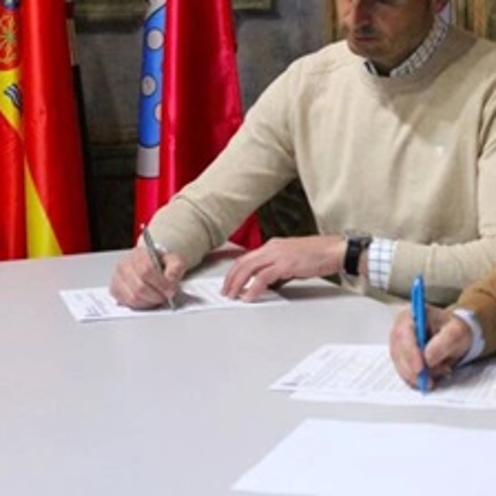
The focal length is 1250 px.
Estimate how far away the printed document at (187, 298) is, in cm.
207.8
